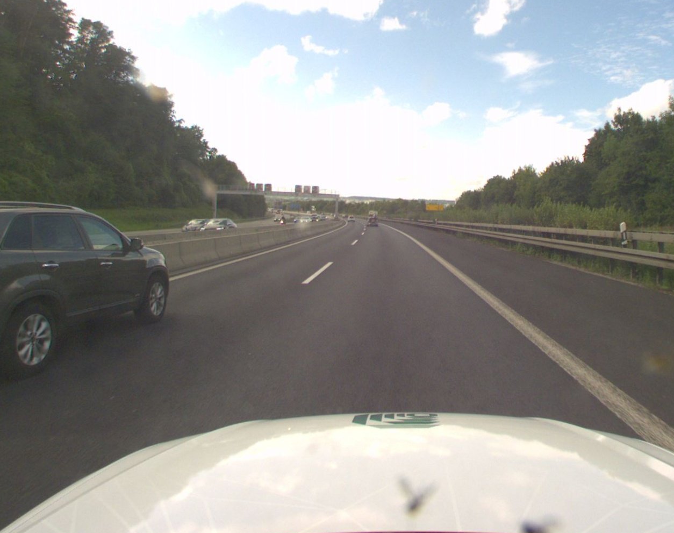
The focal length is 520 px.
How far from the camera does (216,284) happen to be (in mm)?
12823

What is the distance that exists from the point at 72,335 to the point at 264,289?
549cm

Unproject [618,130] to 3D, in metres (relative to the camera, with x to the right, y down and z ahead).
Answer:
(41.98, -19.75, 71.96)

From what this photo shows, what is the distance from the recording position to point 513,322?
289 inches

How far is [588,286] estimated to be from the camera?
35.2ft

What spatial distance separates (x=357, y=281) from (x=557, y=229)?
9.77m

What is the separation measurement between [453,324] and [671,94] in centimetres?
5196

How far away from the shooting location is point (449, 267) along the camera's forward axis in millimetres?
15753

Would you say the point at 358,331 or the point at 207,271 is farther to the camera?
the point at 207,271

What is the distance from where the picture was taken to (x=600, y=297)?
30.4 ft

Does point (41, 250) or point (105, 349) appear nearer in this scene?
point (41, 250)

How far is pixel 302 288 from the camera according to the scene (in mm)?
11809

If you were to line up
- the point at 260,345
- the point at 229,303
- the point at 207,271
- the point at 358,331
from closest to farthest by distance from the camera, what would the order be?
the point at 260,345, the point at 358,331, the point at 229,303, the point at 207,271

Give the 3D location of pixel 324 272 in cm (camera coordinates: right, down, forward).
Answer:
(-26, 14, 1487)

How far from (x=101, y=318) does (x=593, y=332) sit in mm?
6165

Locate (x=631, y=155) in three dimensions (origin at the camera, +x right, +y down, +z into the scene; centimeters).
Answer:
(3041, -1114, 5006)

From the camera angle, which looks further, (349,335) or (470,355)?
(349,335)

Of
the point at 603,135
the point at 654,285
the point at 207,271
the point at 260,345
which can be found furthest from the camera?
the point at 603,135

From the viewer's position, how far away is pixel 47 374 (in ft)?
18.7

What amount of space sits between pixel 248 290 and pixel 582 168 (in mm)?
67023

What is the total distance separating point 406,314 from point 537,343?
7.85ft

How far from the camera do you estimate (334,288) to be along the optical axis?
11525 millimetres

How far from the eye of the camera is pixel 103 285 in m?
6.91
